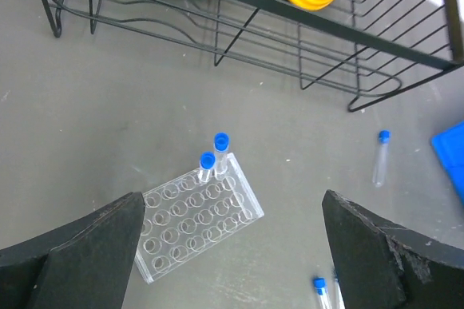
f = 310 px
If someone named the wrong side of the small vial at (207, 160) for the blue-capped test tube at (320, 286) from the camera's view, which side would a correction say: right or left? right
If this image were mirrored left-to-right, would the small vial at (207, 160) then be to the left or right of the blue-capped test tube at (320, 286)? right
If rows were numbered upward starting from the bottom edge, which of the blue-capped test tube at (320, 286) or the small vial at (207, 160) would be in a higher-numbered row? the small vial
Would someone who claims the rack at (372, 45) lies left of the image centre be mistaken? yes
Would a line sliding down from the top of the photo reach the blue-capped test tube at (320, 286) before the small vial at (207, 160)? no
